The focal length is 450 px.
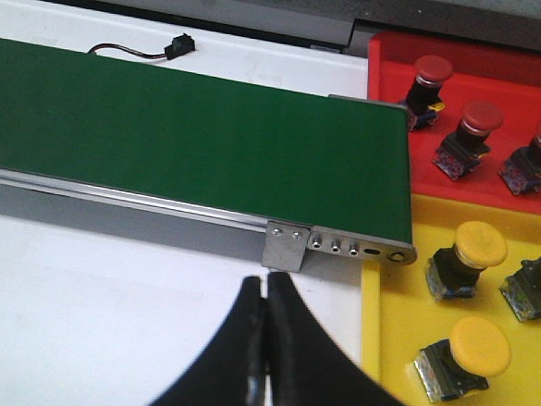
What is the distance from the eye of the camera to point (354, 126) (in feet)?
1.346

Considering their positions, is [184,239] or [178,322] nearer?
[178,322]

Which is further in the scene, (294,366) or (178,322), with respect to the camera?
(178,322)

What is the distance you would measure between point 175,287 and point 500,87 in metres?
0.466

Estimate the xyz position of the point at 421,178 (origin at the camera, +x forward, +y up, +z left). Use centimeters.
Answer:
(47.2, 2.6, -15.5)

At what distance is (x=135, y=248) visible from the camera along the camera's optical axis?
0.398m

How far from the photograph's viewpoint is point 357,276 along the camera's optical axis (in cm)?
40.4

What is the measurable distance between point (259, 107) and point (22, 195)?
0.233 meters

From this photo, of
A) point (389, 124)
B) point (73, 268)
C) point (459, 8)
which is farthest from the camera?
point (459, 8)

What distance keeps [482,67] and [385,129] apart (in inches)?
9.74

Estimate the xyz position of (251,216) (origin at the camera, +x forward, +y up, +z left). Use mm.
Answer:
(346, -11, 15)

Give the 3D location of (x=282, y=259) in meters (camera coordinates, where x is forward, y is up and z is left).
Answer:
(0.384, -0.047, -0.010)

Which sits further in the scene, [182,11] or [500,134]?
[182,11]

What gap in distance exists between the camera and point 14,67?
1.355 feet

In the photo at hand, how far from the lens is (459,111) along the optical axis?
0.539 meters

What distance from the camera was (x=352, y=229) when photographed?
0.346 m

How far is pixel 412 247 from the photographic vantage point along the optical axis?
0.343 meters

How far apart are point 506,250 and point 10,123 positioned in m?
0.401

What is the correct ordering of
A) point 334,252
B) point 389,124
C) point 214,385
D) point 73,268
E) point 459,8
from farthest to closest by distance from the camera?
point 459,8, point 389,124, point 73,268, point 334,252, point 214,385

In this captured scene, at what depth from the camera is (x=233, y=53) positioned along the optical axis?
0.569 meters

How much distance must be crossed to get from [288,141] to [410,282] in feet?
0.530

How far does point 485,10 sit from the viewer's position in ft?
1.663

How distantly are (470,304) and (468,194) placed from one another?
0.326ft
